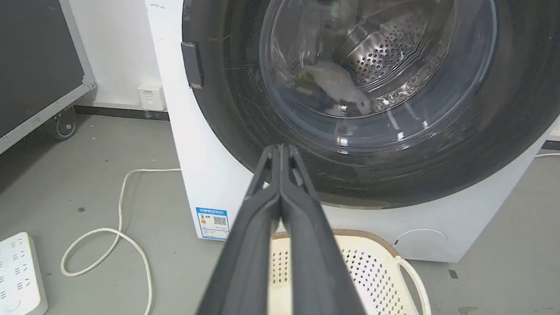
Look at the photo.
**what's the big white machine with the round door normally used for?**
washing clothes

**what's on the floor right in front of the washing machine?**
a cream basket with holes

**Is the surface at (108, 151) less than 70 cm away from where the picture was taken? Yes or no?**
no

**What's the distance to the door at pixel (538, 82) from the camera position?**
around 30.0 cm

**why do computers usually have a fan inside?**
it blows air over the parts to keep them from overheating.

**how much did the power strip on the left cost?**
can't tell from the photo

